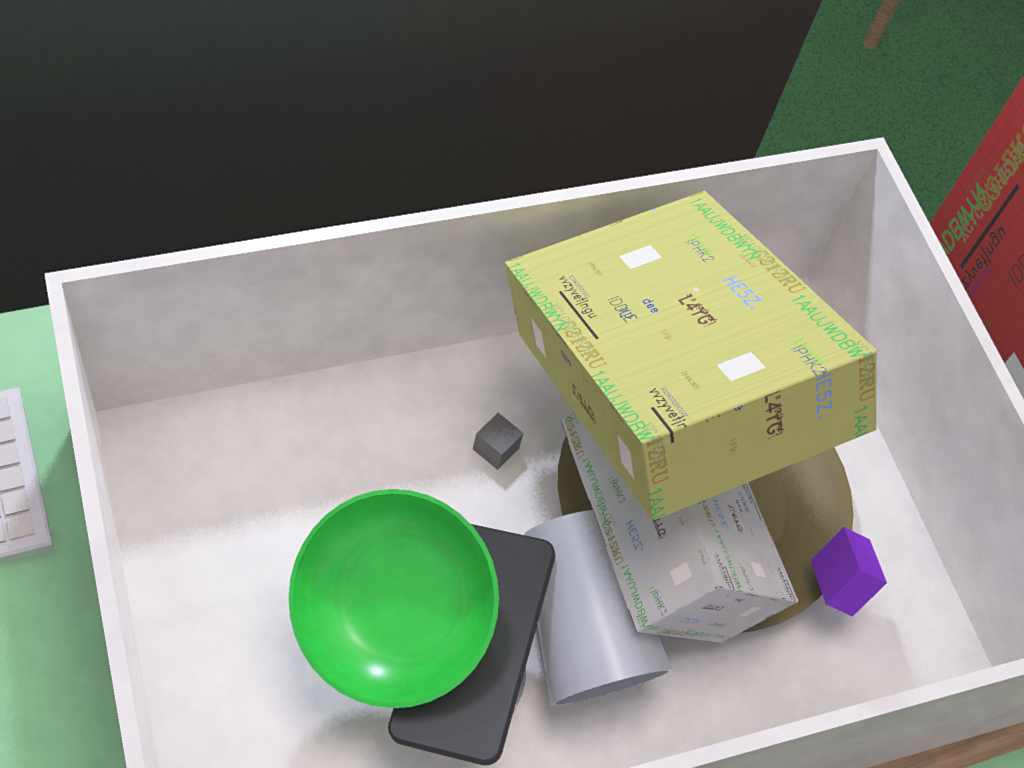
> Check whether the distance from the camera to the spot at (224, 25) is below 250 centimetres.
yes
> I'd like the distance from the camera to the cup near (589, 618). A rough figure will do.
Along the camera's viewing axis, the cup near (589, 618) is 89 centimetres out.
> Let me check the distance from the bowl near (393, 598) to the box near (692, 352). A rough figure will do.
The distance from the bowl near (393, 598) to the box near (692, 352) is 25 centimetres.
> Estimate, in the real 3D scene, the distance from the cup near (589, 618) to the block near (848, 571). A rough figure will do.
The straight-line distance between the cup near (589, 618) and the block near (848, 571) is 19 centimetres.
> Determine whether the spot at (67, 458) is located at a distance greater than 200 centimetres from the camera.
no
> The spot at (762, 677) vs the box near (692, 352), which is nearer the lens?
The nearer to the camera, of the spot at (762, 677) and the box near (692, 352), is the box near (692, 352).
